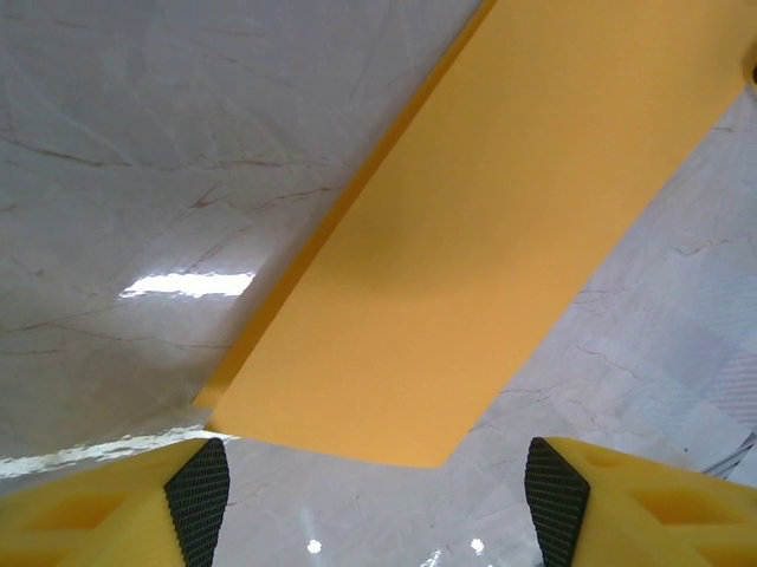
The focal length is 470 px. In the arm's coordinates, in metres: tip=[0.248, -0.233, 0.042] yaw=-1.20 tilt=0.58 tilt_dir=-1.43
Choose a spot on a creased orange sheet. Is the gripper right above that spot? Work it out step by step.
Creased orange sheet: at (556, 118)
Spot straight below the gripper: (318, 384)
Offset right in the picture ≈ 0.066 m
Offset up in the picture ≈ 0.053 m
Picture right, in the arm's axes = (cos(yaw), sin(yaw)) = (cos(-1.20), sin(-1.20)) = (0.362, -0.932)
Picture up, in the arm's axes = (-sin(yaw), cos(yaw)) = (0.932, 0.362)
Move = offset right · picture right + offset up · picture up = 0.066 · (0.362, -0.932) + 0.053 · (0.932, 0.362) = (0.073, -0.042) m
New position = tip + move = (0.248, -0.233) + (0.073, -0.042) = (0.321, -0.275) m
Distance to move = √(0.073² + (-0.042)²) = 0.084 m
Lined up (within 0.02 m)? 0.084 ≥ 0.02, so no
